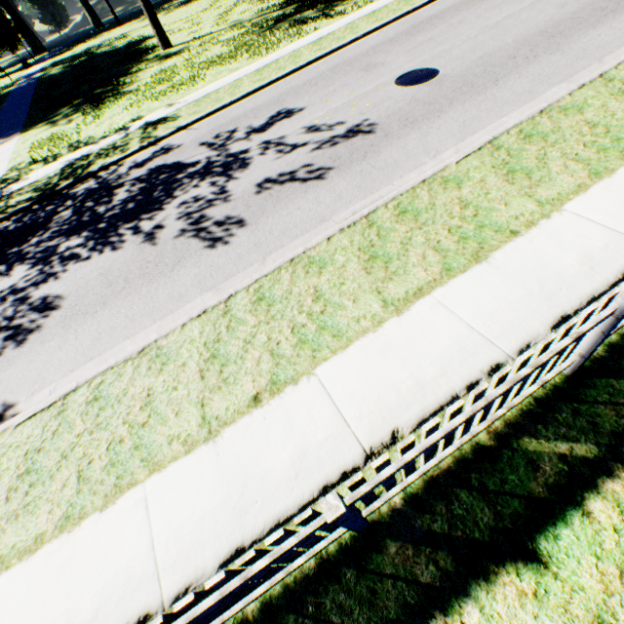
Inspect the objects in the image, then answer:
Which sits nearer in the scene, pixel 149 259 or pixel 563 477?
pixel 563 477

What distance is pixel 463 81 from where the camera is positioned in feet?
24.4

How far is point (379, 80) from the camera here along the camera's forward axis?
8820 millimetres

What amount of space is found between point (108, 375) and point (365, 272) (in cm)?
403

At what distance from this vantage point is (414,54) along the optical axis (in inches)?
367

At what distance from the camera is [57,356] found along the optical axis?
5.32 metres

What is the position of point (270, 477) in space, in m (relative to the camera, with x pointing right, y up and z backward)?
(-0.42, -1.67, -3.15)

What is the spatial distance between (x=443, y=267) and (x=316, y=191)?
128 inches

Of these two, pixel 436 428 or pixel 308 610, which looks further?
pixel 308 610

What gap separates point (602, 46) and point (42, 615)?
1291 centimetres

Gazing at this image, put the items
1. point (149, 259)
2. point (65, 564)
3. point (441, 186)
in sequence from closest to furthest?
point (65, 564)
point (441, 186)
point (149, 259)

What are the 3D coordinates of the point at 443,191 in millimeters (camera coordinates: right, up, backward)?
(2134, 1960, -5078)

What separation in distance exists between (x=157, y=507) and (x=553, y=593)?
11.5ft

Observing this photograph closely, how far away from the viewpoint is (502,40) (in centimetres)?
826

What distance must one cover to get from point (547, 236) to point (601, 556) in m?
3.39

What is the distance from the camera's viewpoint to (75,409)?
4344mm

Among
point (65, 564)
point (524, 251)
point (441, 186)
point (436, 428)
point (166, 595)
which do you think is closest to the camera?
point (436, 428)

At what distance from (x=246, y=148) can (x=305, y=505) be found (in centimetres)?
846

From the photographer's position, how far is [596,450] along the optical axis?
268 centimetres

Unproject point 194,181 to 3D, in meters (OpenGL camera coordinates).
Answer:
(-3.02, 3.34, -8.01)

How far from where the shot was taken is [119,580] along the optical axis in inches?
116

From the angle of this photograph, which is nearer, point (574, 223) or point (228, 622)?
point (228, 622)

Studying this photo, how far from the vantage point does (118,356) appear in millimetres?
4758
